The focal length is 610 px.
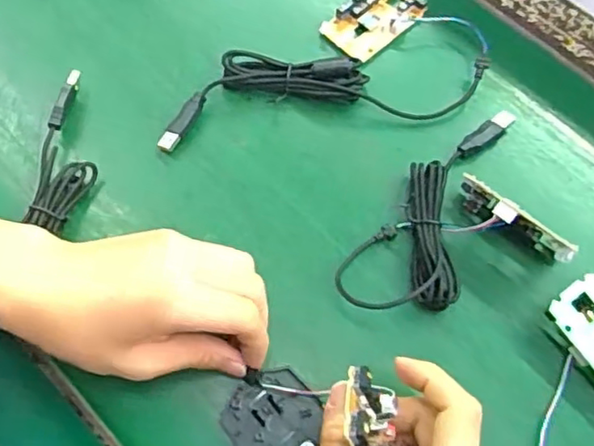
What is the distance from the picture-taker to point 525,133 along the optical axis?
43.7cm

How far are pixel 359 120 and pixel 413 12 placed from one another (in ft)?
0.34

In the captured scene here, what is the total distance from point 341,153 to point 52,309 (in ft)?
0.71

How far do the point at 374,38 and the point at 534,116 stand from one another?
5.16 inches

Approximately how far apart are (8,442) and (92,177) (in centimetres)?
16.6

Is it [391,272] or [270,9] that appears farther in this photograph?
[270,9]

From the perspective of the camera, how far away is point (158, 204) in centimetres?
40.4

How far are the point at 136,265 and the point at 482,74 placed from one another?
0.934ft

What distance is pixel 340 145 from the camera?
0.43 meters

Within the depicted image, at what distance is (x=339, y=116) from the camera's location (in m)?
0.44

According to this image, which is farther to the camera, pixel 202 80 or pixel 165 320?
pixel 202 80

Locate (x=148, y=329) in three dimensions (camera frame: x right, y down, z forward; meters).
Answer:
(-0.075, 0.054, 0.308)

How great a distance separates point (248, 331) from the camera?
1.057 ft

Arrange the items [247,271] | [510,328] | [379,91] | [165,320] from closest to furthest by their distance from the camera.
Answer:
1. [165,320]
2. [247,271]
3. [510,328]
4. [379,91]

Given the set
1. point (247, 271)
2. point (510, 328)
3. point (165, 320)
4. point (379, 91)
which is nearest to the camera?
point (165, 320)

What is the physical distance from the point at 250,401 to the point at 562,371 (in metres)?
0.19

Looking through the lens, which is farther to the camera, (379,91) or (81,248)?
(379,91)

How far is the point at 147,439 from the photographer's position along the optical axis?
13.73 inches

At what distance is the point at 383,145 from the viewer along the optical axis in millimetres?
429

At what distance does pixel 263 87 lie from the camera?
0.44m

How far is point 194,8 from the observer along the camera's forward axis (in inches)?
19.16

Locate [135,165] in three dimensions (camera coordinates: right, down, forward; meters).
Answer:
(-0.110, -0.039, 0.415)

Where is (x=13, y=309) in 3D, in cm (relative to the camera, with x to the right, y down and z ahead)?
(-14.2, 4.3, 30.8)
